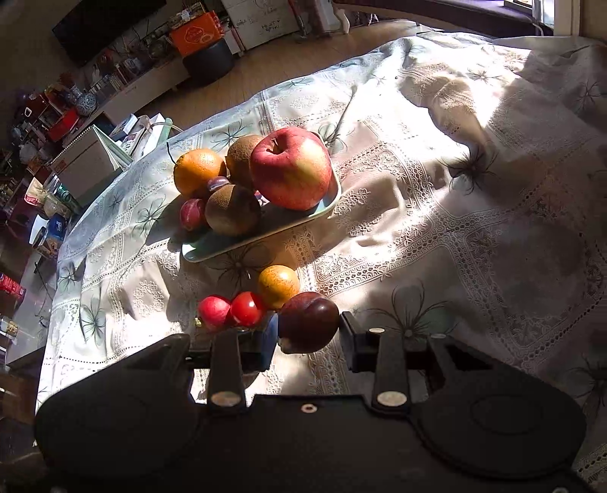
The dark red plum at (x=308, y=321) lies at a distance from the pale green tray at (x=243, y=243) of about 6.6 inches.
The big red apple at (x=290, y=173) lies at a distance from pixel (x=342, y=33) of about 89.1 inches.
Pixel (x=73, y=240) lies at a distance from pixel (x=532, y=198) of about 30.9 inches.
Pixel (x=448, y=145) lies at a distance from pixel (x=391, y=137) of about 2.5 inches.
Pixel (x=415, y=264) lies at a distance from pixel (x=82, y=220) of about 26.5 inches.
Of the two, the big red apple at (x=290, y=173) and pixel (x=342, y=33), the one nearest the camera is the big red apple at (x=290, y=173).
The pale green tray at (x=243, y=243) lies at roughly 10.9 inches from the camera.
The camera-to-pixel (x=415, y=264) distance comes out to 8.9 inches.
